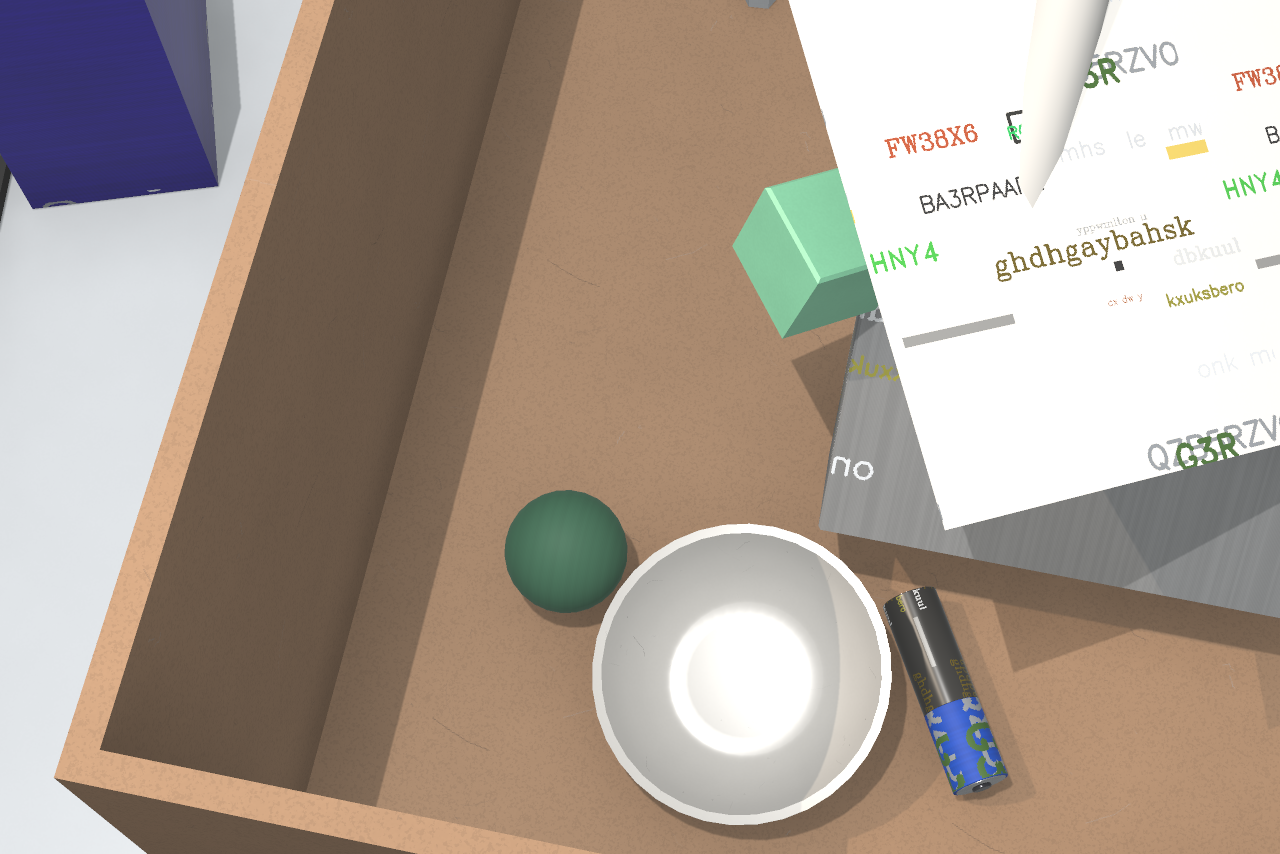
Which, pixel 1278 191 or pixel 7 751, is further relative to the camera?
pixel 7 751

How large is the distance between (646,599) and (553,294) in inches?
4.85

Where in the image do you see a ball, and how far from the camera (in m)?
[566, 551], 0.632 m

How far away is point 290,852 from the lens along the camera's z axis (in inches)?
17.85

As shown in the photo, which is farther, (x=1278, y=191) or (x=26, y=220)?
(x=26, y=220)

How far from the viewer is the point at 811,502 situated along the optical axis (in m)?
0.68

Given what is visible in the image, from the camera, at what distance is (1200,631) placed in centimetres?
66.2

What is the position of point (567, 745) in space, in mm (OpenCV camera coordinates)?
(-23, 103, 648)

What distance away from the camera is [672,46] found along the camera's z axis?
0.75 meters

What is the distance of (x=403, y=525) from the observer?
67.6 centimetres

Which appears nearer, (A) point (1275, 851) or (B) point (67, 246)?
(A) point (1275, 851)

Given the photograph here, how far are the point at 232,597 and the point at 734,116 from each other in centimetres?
30.9

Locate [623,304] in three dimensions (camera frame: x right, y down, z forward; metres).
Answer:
(-0.006, -0.043, 0.708)

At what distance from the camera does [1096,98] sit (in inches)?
22.54

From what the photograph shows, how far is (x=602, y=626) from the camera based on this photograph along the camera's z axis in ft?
2.11

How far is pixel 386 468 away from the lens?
67.2 cm

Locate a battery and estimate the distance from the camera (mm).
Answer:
(945, 691), 636 mm

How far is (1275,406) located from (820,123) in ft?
0.75

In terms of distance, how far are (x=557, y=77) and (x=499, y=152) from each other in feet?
0.12
